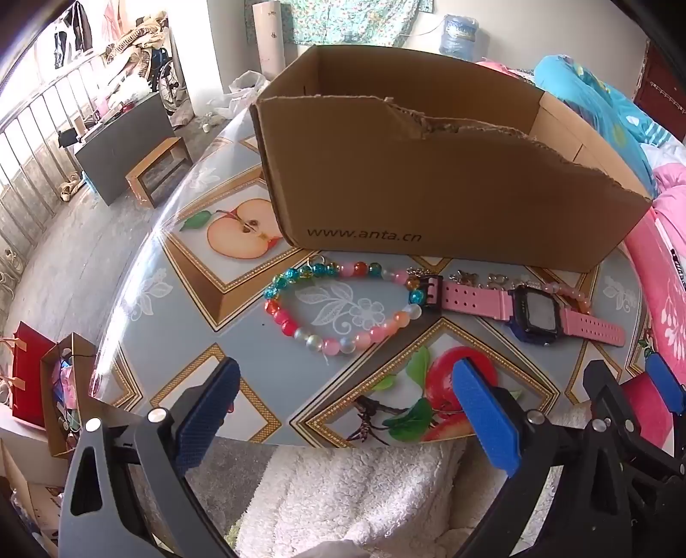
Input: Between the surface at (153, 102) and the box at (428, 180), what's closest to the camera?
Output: the box at (428, 180)
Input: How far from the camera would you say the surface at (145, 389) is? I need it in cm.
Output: about 13.3 cm
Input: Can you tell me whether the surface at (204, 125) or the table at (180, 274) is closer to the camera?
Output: the table at (180, 274)
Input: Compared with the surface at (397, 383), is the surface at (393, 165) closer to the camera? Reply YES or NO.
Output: YES
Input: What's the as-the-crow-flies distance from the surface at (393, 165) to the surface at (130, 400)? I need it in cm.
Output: about 22.4 cm
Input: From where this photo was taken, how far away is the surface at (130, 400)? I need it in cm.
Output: about 12.7 cm
